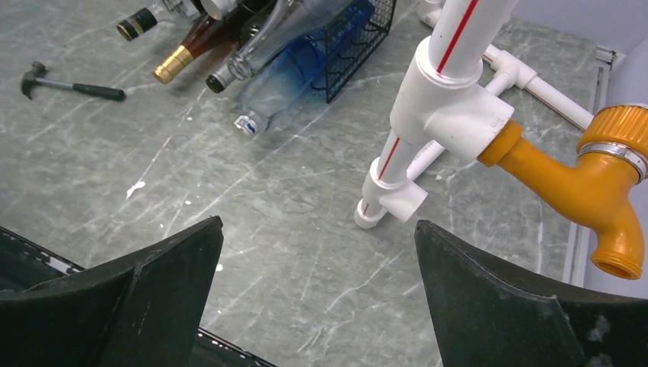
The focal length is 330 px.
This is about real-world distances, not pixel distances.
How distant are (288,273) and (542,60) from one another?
566 millimetres

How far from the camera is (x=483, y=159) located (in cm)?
17.2

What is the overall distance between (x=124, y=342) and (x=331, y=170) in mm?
421

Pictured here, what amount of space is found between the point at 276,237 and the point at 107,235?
233 mm

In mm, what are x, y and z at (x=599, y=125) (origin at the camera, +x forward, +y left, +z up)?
(167, -138, 29)

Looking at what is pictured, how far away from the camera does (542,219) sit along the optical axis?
18.45 inches

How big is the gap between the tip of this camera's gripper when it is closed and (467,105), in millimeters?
93

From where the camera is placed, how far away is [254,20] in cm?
51.1

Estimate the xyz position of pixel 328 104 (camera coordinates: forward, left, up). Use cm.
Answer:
(53.9, 0.1, 12.6)

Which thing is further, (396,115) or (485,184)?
(485,184)

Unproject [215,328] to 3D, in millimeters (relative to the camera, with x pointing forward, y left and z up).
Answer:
(409, 142, -182)

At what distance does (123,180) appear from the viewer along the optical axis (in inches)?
19.04

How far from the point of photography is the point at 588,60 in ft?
1.914

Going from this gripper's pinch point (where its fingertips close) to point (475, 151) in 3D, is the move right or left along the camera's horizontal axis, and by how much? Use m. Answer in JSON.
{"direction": "right", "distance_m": 0.080}

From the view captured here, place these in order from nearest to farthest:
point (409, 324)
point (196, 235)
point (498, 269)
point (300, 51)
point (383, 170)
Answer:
point (498, 269) < point (196, 235) < point (383, 170) < point (409, 324) < point (300, 51)

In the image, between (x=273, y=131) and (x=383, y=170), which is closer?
(x=383, y=170)

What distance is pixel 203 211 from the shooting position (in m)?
0.467

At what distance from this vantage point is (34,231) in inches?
17.85

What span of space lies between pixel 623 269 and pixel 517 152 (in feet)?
0.259

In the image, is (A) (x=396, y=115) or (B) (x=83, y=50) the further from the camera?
(B) (x=83, y=50)

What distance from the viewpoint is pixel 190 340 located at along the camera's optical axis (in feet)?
0.387

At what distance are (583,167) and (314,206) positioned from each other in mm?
344

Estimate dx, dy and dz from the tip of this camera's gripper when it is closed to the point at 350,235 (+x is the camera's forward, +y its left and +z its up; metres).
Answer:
(0.307, -0.034, -0.055)

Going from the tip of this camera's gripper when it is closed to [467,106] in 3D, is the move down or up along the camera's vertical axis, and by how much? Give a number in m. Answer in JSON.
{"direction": "up", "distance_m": 0.056}

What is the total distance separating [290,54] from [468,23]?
1.211 feet

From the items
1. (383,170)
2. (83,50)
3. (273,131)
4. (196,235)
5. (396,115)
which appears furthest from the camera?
(83,50)

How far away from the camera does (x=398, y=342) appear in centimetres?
40.6
